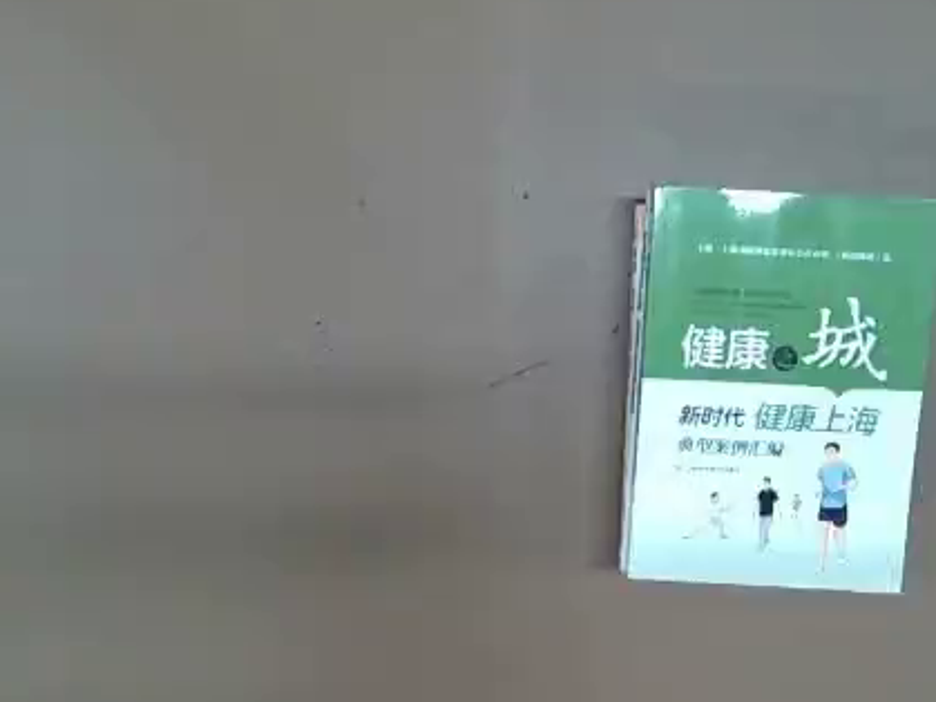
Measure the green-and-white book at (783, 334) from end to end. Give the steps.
True span ≈ 23.9 cm
Edge pixels: (770, 585), (792, 192)
Span in the image = √((792 − 770)² + (585 − 192)²) = 394 px
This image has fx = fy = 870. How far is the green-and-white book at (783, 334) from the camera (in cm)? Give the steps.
Depth = focal length × true span / span in the image = 870 × 23.9 / 394 = 52.8 cm
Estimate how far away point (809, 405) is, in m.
0.526
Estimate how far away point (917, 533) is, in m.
0.580
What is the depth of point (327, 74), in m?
0.533
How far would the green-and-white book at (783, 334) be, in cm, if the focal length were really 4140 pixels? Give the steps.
Depth = focal length × true span / span in the image = 4140 × 23.9 / 394 = 251.1 cm
